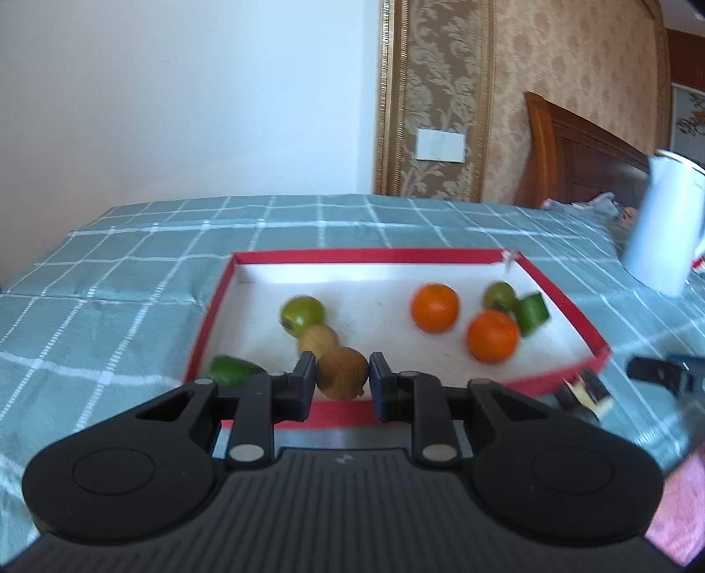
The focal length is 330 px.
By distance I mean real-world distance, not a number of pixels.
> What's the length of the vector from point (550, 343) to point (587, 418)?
roughly 12.1cm
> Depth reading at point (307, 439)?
roughly 17.7cm
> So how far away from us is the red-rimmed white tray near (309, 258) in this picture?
roughly 32.6cm
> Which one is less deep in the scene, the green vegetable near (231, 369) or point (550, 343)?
the green vegetable near (231, 369)
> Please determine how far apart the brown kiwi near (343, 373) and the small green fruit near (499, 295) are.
roughly 20.4cm
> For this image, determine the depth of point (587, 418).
roughly 14.4cm
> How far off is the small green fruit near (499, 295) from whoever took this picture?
roughly 27.6cm
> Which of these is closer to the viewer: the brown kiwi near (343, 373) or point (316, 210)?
the brown kiwi near (343, 373)
